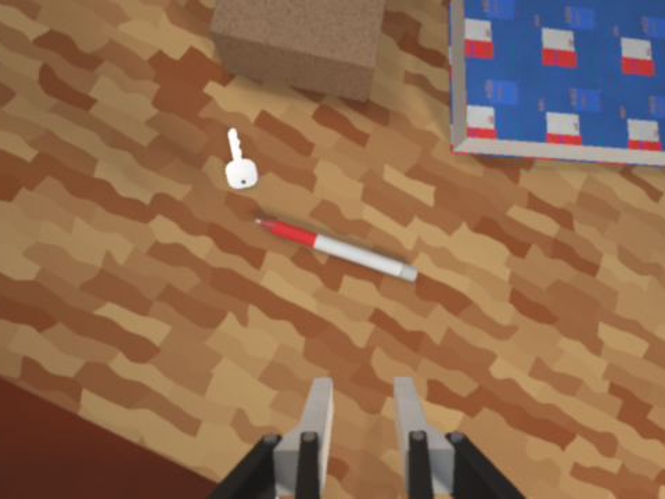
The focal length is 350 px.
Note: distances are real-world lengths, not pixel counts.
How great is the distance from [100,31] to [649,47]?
46.8 cm

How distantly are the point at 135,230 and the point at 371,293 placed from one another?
0.624 ft

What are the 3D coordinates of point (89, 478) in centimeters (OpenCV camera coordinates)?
(-58.6, 56.1, 90.3)

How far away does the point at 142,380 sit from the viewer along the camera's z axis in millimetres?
269

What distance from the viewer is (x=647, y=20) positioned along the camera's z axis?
0.292 metres

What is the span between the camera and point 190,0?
305 millimetres

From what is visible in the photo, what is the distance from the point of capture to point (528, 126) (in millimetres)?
273

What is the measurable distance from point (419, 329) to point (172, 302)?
0.195 meters

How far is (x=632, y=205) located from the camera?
307 millimetres

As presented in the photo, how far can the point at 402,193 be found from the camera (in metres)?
0.296

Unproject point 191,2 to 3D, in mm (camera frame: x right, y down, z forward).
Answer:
(-116, -208, 305)

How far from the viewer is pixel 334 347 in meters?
0.279

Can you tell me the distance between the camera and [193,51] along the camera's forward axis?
300mm

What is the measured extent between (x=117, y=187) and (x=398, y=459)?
0.305 metres
